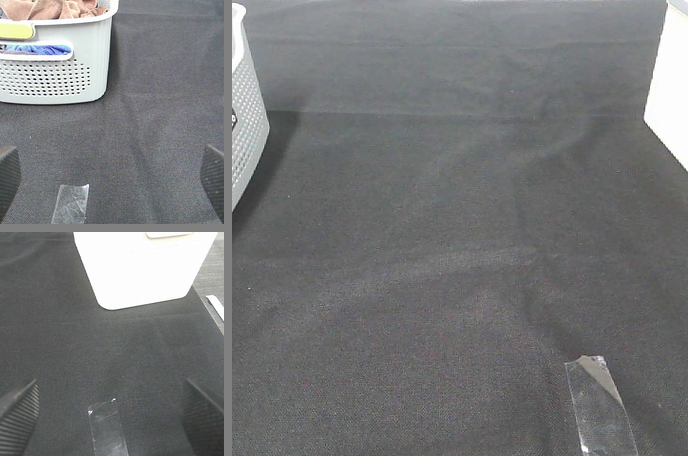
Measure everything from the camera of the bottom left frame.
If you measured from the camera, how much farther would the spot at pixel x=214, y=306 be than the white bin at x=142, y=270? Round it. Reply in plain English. Depth difference is 41 inches.
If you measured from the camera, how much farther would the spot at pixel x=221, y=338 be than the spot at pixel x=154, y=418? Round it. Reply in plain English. Depth difference is 4 inches.
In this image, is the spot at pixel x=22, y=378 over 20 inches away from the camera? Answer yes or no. No
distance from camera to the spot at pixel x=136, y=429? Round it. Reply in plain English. Estimated at 14 inches.
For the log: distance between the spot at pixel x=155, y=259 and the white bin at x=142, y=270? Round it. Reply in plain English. Roughly 1 inch in a straight line.
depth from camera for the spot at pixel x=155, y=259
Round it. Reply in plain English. It's 16 inches away.
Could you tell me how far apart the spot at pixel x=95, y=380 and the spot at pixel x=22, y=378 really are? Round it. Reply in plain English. They're about 5 inches apart.
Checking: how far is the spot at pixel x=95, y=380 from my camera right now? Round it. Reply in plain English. Its depth is about 16 inches.
